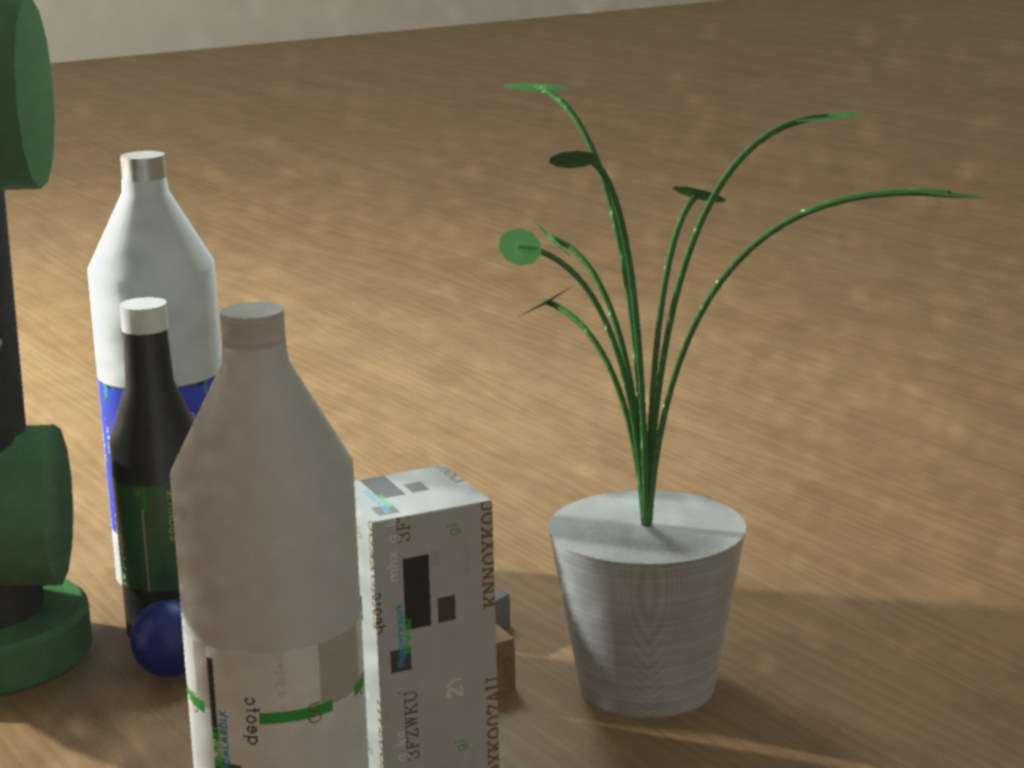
i need the depth for the surface at (443,622)
(Unit: inches) Leave out the unit.
Answer:
38.2
How far away from the viewer does the bottle at (146,458) sit (inches)? Leave out the unit.
Answer:
47.1
Tell which is farther away: the surface at (498,608) or the surface at (34,181).
Answer:
surface at (498,608)
is the surface at (99,484) more distant from the lens than the ball at (159,639)
Yes or no?
Answer:
Yes.
